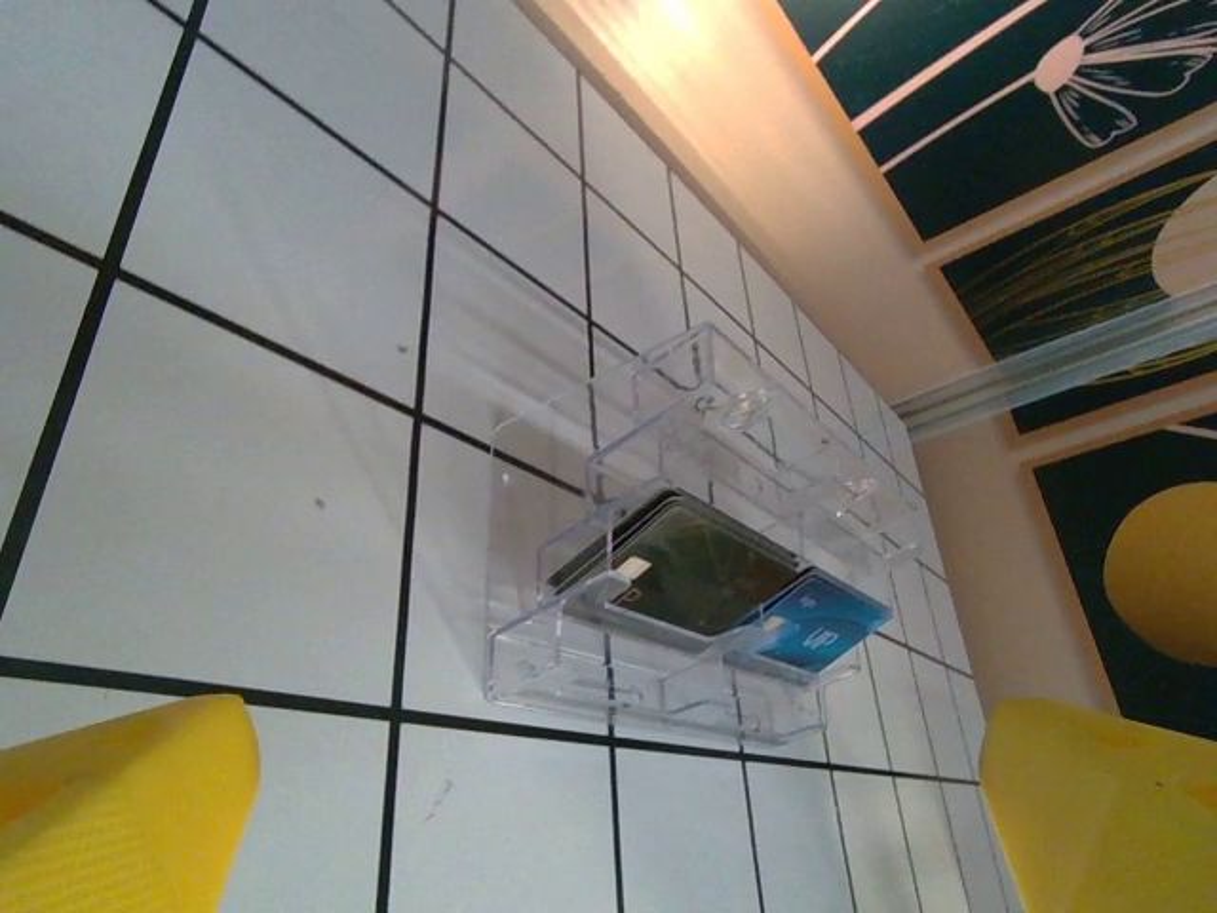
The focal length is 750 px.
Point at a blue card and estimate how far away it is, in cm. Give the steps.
Pixel: (818, 617)
Edges: (767, 657), (854, 590)
Span in pixels = √((854 − 767)² + (657 − 590)²) = 110 px
Real span ≈ 4.8 cm
Distance = focal length × real span / span in pixels = 750 × 4.8 / 110 = 32.7 cm
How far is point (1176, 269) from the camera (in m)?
0.734
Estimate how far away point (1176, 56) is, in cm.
53.2
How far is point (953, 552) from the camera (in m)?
0.851
